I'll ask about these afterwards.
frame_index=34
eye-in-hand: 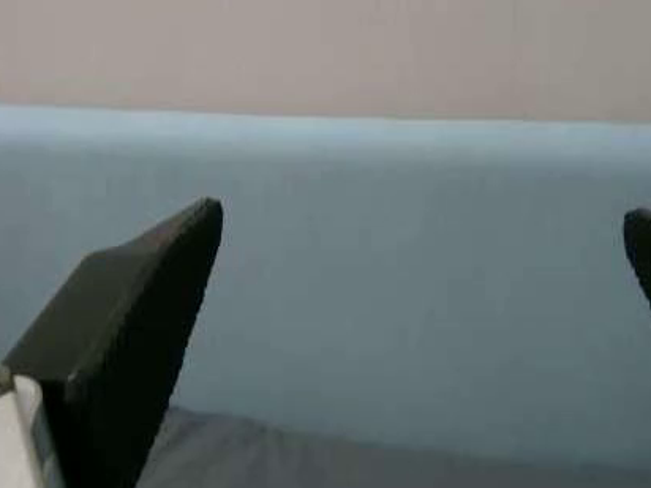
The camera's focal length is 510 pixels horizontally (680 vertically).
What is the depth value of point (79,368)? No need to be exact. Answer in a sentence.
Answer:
Seen from the camera, point (79,368) lies at a depth of 3 inches.
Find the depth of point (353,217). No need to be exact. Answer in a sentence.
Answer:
As far as I can tell, point (353,217) is 18 inches from the camera.
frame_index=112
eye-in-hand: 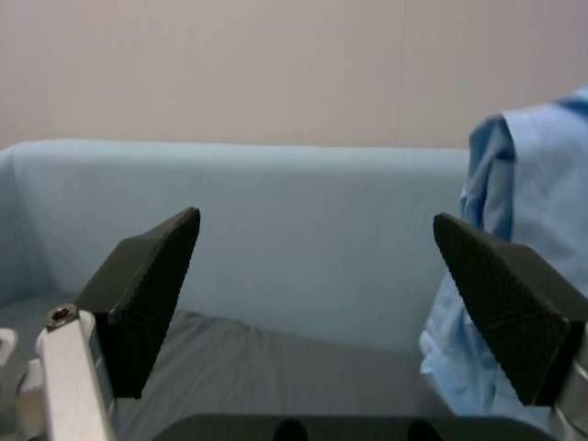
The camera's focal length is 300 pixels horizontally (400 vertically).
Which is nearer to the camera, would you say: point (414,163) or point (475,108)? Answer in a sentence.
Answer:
Point (414,163) and point (475,108) differ in depth, and the closer of them is point (414,163).
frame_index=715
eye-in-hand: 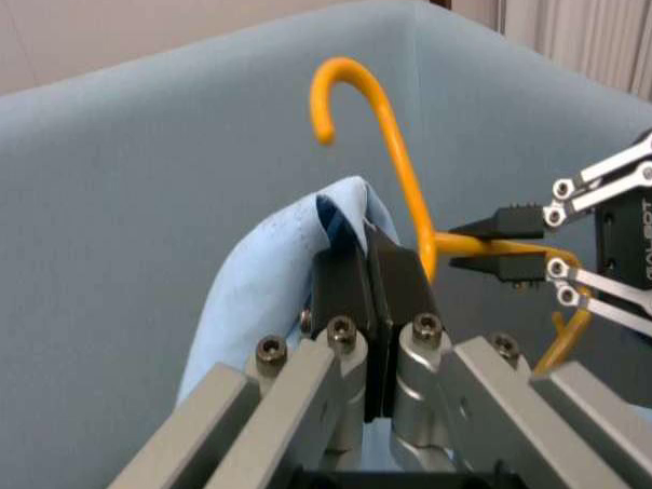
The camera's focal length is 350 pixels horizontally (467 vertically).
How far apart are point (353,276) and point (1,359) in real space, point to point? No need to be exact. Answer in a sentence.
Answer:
The direct distance between point (353,276) and point (1,359) works out to 18 inches.
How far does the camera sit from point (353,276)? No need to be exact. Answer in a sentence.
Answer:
Measured from the camera, point (353,276) is 5 inches away.
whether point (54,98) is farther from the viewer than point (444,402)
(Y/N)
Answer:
Y
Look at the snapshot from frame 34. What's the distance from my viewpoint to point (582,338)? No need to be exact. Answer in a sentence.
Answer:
As far as I can tell, point (582,338) is 16 inches from the camera.
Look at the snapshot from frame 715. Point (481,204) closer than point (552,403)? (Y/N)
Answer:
N
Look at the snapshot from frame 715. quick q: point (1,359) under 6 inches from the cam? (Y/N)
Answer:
N
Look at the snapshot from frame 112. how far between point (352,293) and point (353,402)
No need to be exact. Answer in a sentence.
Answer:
The segment joining point (352,293) and point (353,402) has a length of 4 inches.
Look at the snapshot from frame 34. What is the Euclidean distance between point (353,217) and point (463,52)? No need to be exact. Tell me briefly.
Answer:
Straight-line distance, point (353,217) to point (463,52): 7 inches.
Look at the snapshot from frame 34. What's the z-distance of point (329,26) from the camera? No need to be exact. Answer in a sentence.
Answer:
The camera's distance to point (329,26) comes out to 21 inches.
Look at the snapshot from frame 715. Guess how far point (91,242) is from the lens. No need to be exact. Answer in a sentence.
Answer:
The camera is separated from point (91,242) by 16 inches.
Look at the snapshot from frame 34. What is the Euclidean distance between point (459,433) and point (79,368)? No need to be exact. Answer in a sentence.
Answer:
Measured in 3D, the distance from point (459,433) to point (79,368) is 17 inches.
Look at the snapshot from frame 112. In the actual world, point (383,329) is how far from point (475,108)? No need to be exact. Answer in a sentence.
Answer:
The vector from point (383,329) to point (475,108) has a length of 12 inches.
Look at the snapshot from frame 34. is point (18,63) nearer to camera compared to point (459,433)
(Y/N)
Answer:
N
